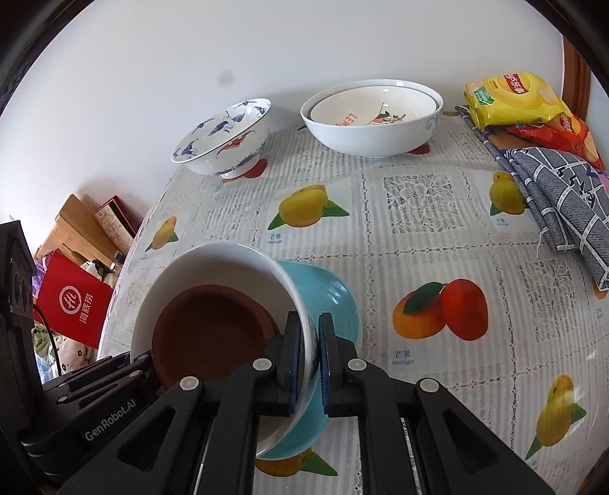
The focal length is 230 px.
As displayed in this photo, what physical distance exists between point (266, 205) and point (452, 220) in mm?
215

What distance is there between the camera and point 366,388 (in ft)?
0.215

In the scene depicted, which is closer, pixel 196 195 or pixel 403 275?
pixel 403 275

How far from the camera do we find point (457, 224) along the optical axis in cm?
19.8

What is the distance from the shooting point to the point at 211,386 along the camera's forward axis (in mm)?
70

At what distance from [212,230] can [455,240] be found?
0.947 ft

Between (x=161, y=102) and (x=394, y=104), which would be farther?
(x=161, y=102)

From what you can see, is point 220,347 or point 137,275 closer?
point 220,347

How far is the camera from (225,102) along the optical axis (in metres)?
0.362

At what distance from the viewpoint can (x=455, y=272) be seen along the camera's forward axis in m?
0.176

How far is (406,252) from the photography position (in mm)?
200

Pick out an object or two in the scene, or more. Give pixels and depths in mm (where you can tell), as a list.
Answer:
- white bowl [213, 267]: 137 mm
- grey checked cloth [563, 206]
- blue-and-white crane bowl [225, 137]
- teal plate [327, 293]
- table [418, 248]: 199 mm
- red bag [76, 305]

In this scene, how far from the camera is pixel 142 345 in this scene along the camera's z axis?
11.7 cm

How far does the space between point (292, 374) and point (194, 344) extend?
2.97 inches

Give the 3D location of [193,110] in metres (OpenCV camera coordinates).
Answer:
(-0.240, -0.307, 0.370)

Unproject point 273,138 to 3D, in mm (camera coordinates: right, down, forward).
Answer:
(-67, -228, 395)

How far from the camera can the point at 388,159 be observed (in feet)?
0.892

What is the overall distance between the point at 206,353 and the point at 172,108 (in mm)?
502
